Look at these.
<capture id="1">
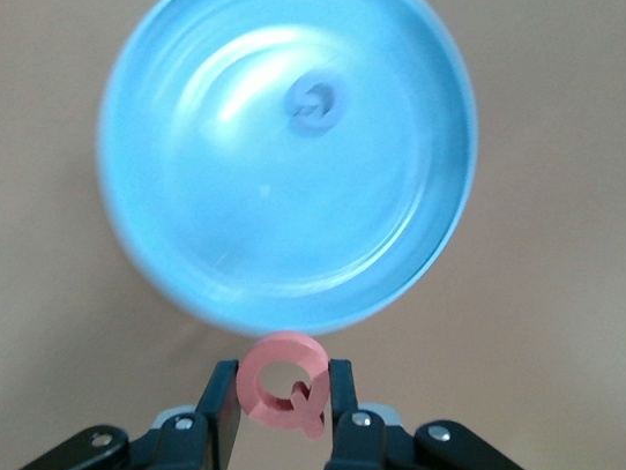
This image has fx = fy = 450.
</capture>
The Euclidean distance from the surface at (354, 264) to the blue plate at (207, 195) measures 9 centimeters.
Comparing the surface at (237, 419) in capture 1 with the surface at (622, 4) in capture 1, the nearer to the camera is the surface at (237, 419) in capture 1.
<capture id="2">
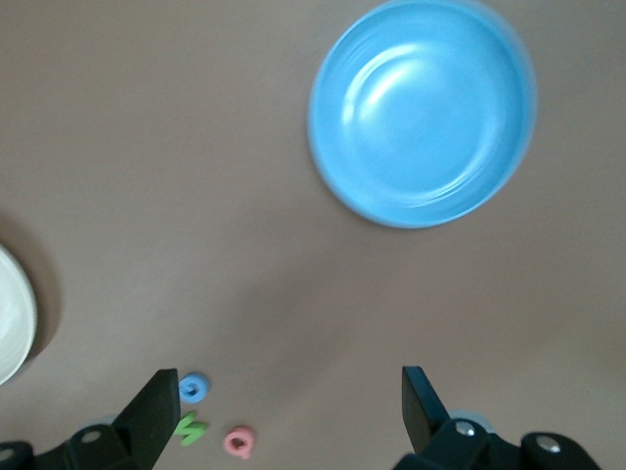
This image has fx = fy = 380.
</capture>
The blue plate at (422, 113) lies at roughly 35 centimeters from the camera.
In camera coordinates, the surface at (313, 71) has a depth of 35 centimeters.
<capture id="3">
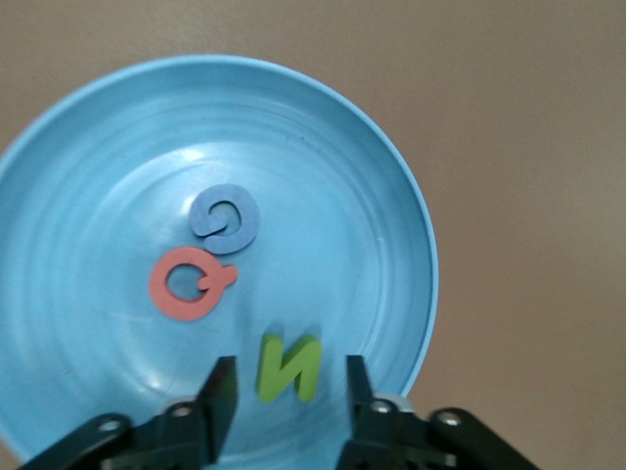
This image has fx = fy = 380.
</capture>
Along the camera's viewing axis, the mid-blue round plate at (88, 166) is 16 centimeters out.
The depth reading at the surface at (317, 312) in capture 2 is 40 centimeters.
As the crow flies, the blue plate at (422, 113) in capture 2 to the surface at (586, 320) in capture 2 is 29 centimeters.
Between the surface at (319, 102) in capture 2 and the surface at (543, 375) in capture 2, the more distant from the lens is the surface at (543, 375) in capture 2.
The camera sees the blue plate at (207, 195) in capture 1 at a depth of 24 centimeters.
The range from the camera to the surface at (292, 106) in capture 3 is 18 centimeters.
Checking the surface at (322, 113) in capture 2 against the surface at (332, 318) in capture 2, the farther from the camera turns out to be the surface at (332, 318) in capture 2.
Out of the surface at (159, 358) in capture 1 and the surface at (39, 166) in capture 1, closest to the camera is the surface at (39, 166) in capture 1.
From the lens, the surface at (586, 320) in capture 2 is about 40 centimeters away.
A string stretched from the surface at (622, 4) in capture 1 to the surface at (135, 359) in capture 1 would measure 38 centimeters.
